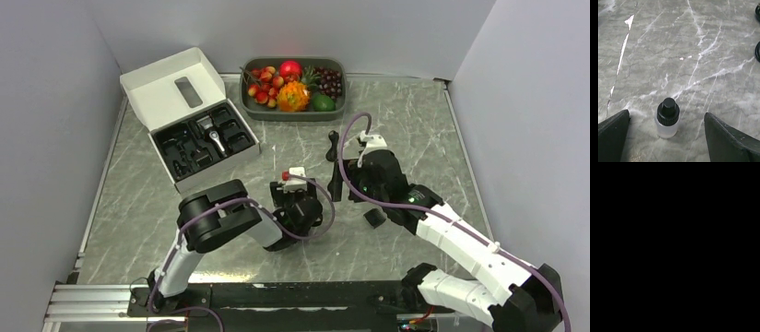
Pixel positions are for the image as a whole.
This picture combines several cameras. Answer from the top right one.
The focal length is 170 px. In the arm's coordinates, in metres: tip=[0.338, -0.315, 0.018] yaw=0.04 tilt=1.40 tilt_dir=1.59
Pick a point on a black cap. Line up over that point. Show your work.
Black cap: at (667, 123)
Going straight down, the gripper lands at: (665, 118)
Offset right in the picture ≈ -0.002 m
Offset up in the picture ≈ -0.019 m
Picture right, in the arm's axes = (cos(yaw), sin(yaw)) = (cos(0.04), sin(0.04)) = (0.999, 0.040)
Picture up, in the arm's axes = (-sin(yaw), cos(yaw)) = (-0.040, 0.999)
Move = offset right × picture right + offset up × picture up = -0.002 × (0.999, 0.040) + (-0.019) × (-0.040, 0.999) = (-0.001, -0.019) m
Goal = tip + move = (0.338, -0.315) + (-0.001, -0.019) = (0.337, -0.334) m
Distance to move = √((-0.001)² + (-0.019)²) = 0.019 m
Lined up before moving (within 0.02 m)? 0.019 < 0.02, so yes
